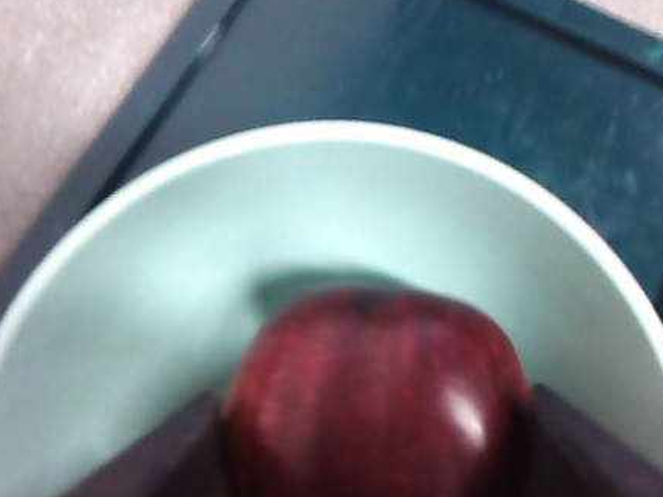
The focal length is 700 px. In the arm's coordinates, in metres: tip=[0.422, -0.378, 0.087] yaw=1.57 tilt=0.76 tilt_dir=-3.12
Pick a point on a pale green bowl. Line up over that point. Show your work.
Pale green bowl: pixel (139, 315)
Where the gripper would land: (382, 408)
Error right in the picture ≈ -0.052 m
Error up in the picture ≈ 0.024 m
Picture right, in the arm's axes = (cos(yaw), sin(yaw)) = (cos(1.57), sin(1.57)) = (0.001, 1.000)
Picture up, in the arm's axes = (-sin(yaw), cos(yaw)) = (-1.000, 0.001)
Move = error right × picture right + error up × picture up = -0.052 × (0.001, 1.000) + 0.024 × (-1.000, 0.001) = (-0.024, -0.052) m
Goal = tip + move = (0.422, -0.378) + (-0.024, -0.052) = (0.398, -0.430) m
Length of the move = √((-0.024)² + (-0.052)²) = 0.057 m
Lined up before the move (within 0.02 m)? 0.057 ≥ 0.02, so no
